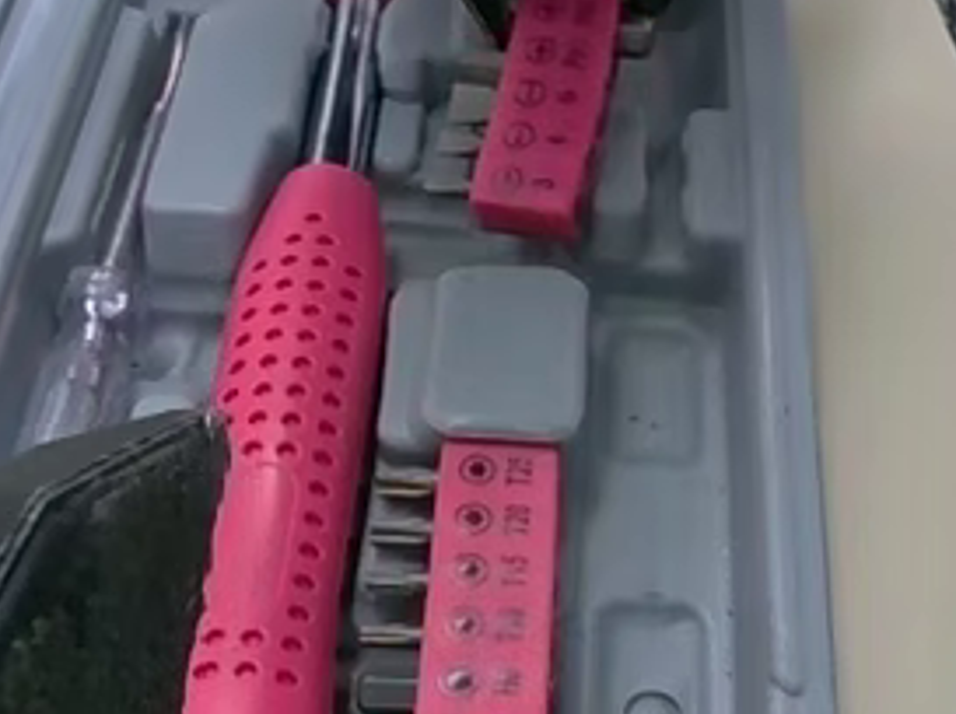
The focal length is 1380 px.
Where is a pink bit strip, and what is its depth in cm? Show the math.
Pixel: (488, 603)
Opposite edges: (424, 600), (554, 608)
Size in pixels = sqrt((554 - 424)**2 + (608 - 600)**2) = 130 px
Real size ~ 1.7 cm
Distance = focal length * real size / size in pixels = 1380 * 1.7 / 130 = 18.0 cm
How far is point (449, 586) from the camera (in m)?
0.177
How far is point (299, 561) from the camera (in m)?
0.172
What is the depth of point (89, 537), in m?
0.074
